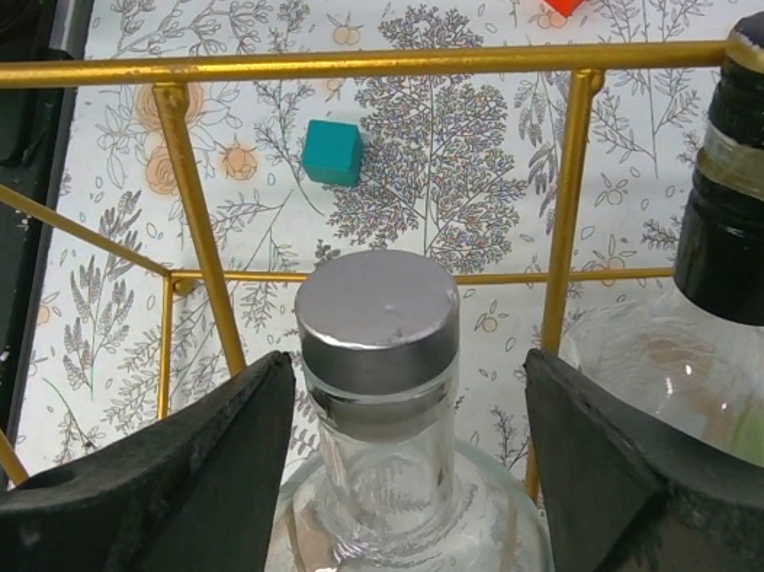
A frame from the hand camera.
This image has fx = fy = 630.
Input: Could the gripper sweep through the whole right half of the photo and hit the part of the rack located at (587,61)?
Output: Yes
Input: Which way should the gripper drift, right or left, to bump into the whisky bottle located at (706,356)?
Output: Right
